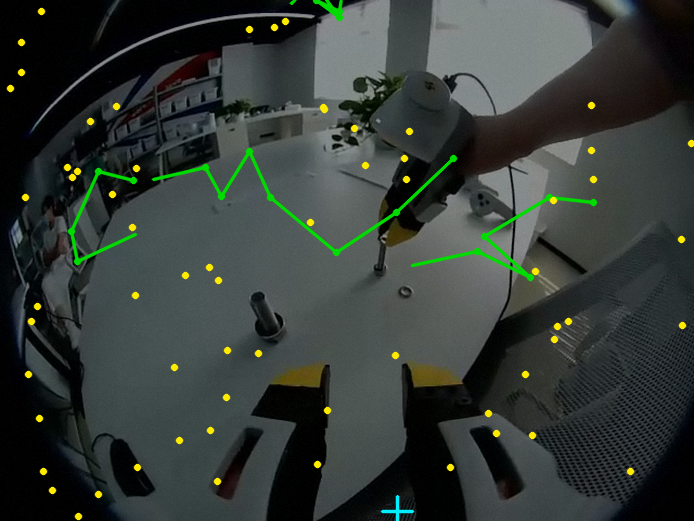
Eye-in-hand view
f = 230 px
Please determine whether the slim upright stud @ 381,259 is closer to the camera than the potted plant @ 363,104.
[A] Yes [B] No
[A] Yes
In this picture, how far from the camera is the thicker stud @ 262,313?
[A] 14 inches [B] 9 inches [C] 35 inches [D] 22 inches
[B] 9 inches
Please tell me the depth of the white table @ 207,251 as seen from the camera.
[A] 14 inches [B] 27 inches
[A] 14 inches
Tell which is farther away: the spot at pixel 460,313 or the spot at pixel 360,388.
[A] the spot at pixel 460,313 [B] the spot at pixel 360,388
[A] the spot at pixel 460,313
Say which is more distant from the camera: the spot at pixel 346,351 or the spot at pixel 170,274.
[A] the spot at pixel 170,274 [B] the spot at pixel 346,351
[A] the spot at pixel 170,274
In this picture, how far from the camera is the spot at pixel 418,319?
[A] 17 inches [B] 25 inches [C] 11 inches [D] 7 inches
[C] 11 inches
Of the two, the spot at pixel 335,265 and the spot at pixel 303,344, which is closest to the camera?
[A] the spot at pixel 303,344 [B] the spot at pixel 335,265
[A] the spot at pixel 303,344
